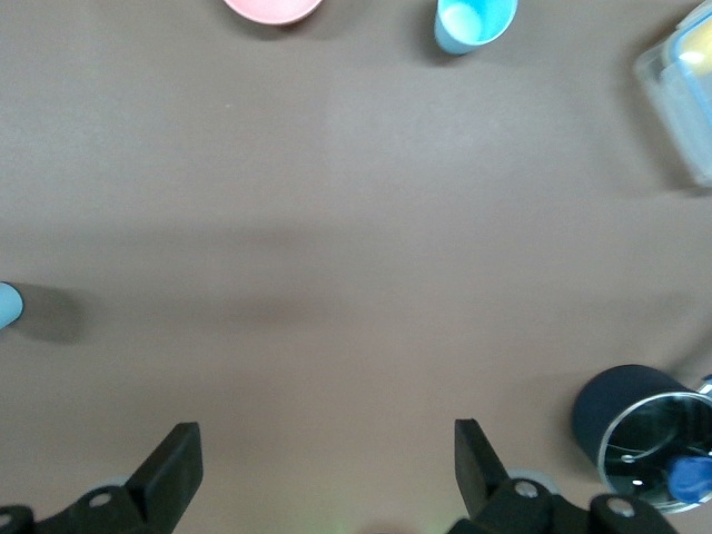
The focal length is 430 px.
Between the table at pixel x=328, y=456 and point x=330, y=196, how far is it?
The table at pixel x=328, y=456 lies at a distance from point x=330, y=196 of about 37.3 cm.
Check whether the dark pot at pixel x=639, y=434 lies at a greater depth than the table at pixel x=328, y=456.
No.
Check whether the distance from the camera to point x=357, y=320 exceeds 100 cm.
No.
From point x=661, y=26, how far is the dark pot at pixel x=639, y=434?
A string stretched from point x=661, y=26 to the dark pot at pixel x=639, y=434 would measure 49.0 cm.
